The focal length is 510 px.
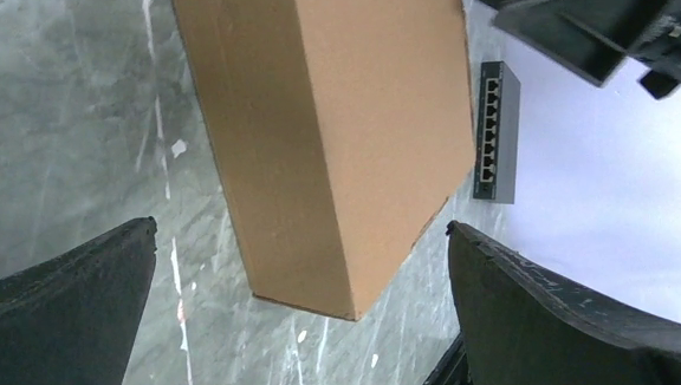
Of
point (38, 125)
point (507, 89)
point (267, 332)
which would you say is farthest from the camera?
point (507, 89)

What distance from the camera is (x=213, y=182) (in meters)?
0.229

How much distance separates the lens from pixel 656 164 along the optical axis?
27.05 inches

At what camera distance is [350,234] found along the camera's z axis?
219 mm

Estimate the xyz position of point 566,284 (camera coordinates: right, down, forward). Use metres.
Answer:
(0.043, 0.017, 0.099)

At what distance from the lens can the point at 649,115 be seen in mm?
677

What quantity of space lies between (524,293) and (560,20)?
249mm

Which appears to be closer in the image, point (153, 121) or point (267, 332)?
point (153, 121)

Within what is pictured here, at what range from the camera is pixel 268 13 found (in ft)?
0.602

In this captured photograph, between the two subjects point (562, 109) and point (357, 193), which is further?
point (562, 109)

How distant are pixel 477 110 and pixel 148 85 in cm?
45.9

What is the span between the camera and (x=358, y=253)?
0.226m

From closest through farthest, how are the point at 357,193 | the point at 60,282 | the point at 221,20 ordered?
the point at 60,282, the point at 221,20, the point at 357,193

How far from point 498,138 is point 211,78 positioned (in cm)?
43.6

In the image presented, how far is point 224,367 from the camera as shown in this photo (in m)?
0.243

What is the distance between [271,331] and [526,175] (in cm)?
59.9

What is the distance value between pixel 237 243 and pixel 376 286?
0.069 m

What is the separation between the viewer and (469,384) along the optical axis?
557 millimetres

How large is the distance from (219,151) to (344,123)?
5.9 cm

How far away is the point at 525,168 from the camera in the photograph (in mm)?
773

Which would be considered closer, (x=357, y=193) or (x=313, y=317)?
(x=357, y=193)

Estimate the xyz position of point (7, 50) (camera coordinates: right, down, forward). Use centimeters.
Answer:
(-10.1, -4.3, 14.9)

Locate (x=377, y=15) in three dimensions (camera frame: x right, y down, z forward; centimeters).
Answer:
(1.7, -7.9, 22.6)
